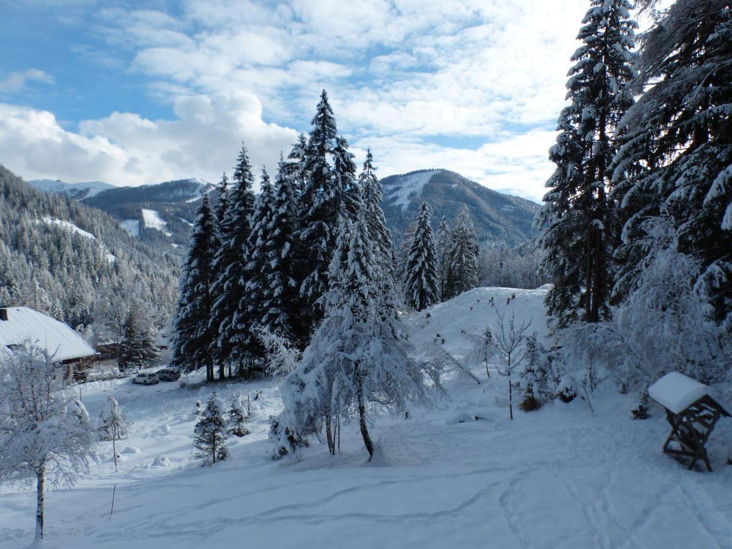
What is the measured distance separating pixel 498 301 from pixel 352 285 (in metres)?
25.6

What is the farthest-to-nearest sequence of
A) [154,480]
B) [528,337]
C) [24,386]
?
1. [528,337]
2. [154,480]
3. [24,386]

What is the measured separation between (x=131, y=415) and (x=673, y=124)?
1152 inches

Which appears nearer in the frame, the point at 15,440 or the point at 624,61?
the point at 15,440

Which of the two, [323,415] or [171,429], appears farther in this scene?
[171,429]

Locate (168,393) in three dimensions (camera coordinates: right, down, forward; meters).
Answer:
(-14.85, 8.93, 26.94)

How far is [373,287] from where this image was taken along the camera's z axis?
34.8ft

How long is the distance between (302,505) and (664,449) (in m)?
9.28

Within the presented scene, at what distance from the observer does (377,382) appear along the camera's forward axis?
1002cm

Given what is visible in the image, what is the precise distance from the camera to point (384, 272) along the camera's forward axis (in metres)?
10.9

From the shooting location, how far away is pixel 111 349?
179 feet

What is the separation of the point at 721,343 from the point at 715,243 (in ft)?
8.97

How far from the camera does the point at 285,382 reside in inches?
424

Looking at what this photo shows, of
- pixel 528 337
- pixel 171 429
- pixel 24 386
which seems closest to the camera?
pixel 24 386

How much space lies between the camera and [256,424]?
1889 cm

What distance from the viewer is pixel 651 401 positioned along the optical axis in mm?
11516

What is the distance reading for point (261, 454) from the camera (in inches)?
575

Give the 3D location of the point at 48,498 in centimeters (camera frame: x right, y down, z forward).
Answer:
(-1096, 774, 1236)

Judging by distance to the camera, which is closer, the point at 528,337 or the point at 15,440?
the point at 15,440

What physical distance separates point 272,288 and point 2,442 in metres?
14.1

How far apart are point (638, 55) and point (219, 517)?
17855 mm

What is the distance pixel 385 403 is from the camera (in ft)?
34.9

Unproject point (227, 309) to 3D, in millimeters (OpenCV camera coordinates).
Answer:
(-9821, 2493, 25453)
